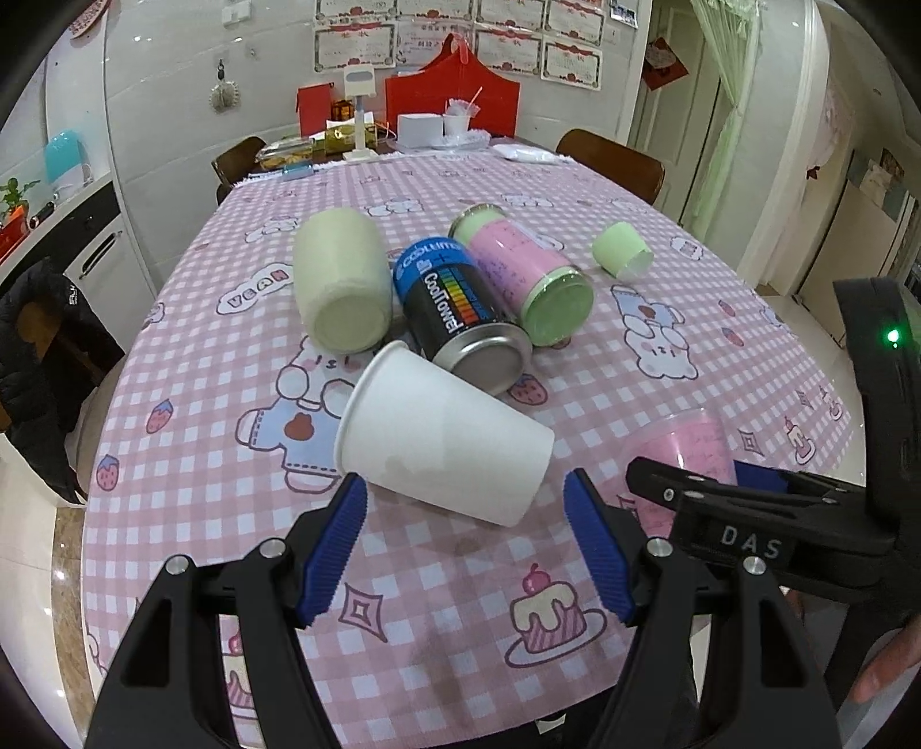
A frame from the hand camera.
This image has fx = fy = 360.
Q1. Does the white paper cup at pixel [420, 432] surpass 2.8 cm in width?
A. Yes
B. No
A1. A

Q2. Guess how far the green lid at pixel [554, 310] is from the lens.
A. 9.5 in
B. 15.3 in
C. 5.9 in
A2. A

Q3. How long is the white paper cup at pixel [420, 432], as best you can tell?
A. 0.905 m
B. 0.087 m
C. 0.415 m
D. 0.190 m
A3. B

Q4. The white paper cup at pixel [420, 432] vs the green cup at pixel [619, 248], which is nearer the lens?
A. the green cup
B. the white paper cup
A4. B

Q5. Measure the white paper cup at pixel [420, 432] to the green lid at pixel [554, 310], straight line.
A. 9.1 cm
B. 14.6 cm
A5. B

